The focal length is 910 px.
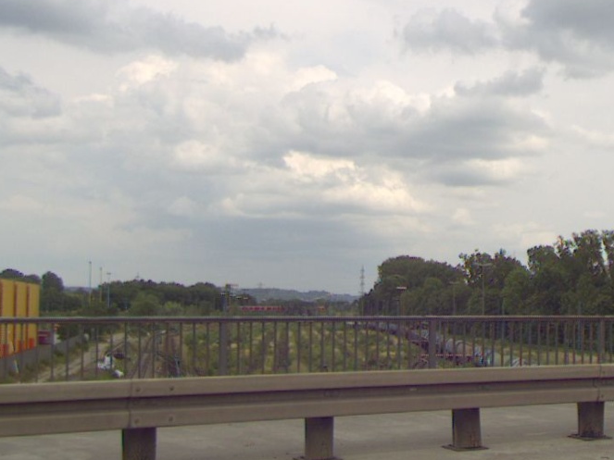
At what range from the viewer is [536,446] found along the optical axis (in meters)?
6.95

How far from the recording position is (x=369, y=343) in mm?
10043

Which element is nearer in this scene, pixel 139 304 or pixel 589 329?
pixel 139 304

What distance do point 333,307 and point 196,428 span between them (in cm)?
246

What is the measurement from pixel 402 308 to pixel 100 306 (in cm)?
327

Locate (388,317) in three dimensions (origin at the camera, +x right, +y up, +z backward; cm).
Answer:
(92, -93, -1008)

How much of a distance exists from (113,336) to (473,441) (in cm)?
371

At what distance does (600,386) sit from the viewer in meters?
7.47

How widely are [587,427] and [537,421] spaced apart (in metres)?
0.55

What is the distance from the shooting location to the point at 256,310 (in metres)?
9.48

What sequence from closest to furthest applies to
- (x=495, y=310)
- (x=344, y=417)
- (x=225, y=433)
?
(x=225, y=433) < (x=344, y=417) < (x=495, y=310)

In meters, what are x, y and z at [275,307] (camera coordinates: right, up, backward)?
(-0.31, -0.78, -9.53)

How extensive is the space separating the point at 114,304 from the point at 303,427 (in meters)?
2.38

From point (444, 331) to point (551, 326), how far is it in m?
1.54

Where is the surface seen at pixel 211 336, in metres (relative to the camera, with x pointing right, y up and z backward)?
(-0.94, -1.03, -9.25)

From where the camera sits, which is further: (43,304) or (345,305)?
(345,305)

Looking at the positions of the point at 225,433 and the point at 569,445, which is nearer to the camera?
the point at 569,445

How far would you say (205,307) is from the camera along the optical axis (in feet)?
30.3

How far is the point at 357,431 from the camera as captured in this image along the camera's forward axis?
7.57m

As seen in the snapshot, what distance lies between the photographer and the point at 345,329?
32.4ft

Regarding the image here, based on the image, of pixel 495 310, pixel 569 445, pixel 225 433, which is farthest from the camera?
pixel 495 310

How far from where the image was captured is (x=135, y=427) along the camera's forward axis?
6.14 meters

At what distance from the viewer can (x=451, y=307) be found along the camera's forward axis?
10.4 meters
